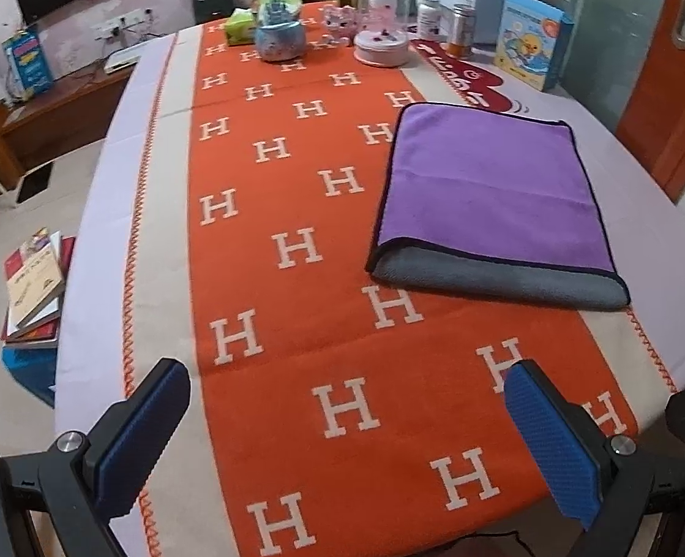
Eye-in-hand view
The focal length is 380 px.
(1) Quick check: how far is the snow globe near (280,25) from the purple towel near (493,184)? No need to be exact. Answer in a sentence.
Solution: A straight line from the snow globe near (280,25) to the purple towel near (493,184) would be 49 cm long.
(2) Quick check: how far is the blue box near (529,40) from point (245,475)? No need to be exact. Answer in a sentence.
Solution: A straight line from the blue box near (529,40) to point (245,475) would be 78 cm long.
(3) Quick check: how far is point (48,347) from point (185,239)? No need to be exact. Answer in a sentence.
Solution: A straight line from point (48,347) to point (185,239) would be 49 cm long.
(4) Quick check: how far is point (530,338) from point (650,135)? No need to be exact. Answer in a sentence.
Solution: A straight line from point (530,338) to point (650,135) would be 48 cm long.
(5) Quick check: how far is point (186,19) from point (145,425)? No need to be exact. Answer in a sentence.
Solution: A straight line from point (186,19) to point (145,425) would be 243 cm long.
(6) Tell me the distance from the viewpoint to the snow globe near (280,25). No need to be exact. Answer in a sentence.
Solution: The estimated depth of the snow globe near (280,25) from the camera is 59 cm.
